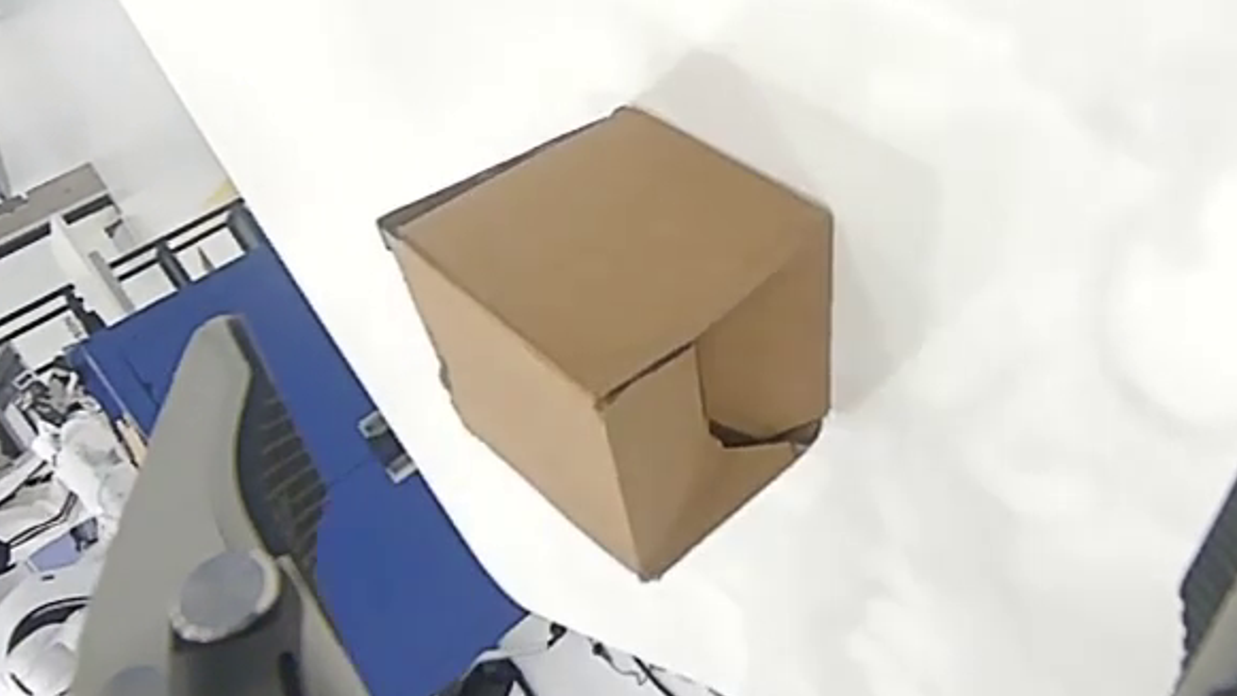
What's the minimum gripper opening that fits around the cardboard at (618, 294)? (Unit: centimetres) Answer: 11.3 centimetres.
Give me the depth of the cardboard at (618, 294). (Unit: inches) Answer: 9.5 inches.
